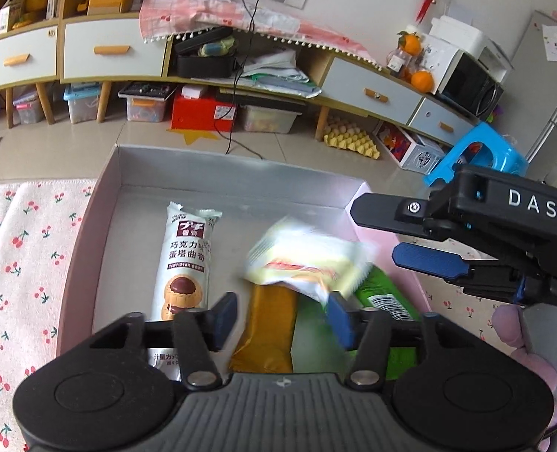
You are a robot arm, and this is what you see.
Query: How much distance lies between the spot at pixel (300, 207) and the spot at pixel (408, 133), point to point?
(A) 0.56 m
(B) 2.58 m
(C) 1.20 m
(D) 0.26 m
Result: (C)
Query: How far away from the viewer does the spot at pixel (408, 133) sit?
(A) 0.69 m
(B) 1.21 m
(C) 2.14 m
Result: (B)
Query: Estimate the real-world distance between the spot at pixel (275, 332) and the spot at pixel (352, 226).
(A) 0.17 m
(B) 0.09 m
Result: (A)
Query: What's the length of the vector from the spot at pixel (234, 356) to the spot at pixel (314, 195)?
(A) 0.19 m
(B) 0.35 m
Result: (A)
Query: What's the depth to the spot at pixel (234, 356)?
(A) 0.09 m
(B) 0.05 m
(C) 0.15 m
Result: (C)
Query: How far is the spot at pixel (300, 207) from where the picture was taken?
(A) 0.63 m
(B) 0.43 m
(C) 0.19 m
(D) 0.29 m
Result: (D)
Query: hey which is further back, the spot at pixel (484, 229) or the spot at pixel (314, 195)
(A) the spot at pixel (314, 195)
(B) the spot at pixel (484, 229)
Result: (A)
